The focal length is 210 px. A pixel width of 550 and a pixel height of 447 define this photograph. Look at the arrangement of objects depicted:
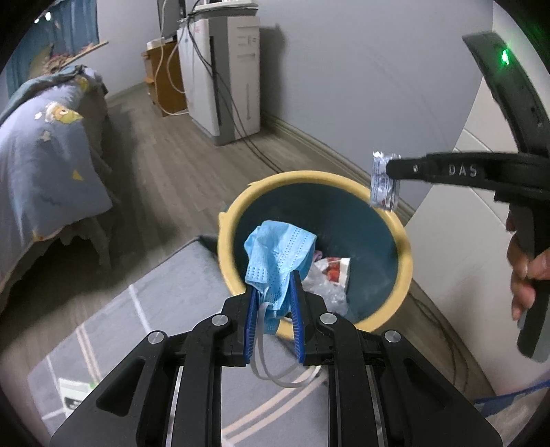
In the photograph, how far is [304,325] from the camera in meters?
0.078

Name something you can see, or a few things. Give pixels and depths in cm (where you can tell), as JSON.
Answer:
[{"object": "white appliance", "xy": [227, 79], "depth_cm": 65.1}, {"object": "blue cartoon duvet", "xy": [45, 161]}, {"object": "crumpled blue face mask", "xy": [275, 250], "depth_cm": 14.0}, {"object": "round bin", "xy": [407, 262], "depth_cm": 23.9}, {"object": "grey rug", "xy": [145, 326], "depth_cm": 21.1}]

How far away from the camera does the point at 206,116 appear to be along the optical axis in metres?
0.793

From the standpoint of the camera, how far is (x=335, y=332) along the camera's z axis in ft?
0.232

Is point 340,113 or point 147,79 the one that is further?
point 147,79

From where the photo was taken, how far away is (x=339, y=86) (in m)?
0.545

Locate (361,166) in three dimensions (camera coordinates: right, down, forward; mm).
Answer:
(294, -208, 661)

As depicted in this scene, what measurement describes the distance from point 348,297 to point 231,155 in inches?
27.20

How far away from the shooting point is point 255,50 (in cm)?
61.3

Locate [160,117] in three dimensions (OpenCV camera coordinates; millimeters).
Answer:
(-766, -730, 1125)

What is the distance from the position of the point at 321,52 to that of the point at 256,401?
84.7cm

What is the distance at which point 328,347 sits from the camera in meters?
0.069

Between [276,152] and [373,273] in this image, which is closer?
[373,273]

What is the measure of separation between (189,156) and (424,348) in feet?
3.522

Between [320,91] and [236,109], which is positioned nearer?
[320,91]

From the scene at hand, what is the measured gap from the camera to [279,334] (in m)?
0.191

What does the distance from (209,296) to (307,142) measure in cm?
73.5

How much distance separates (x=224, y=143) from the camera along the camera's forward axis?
34.15 inches
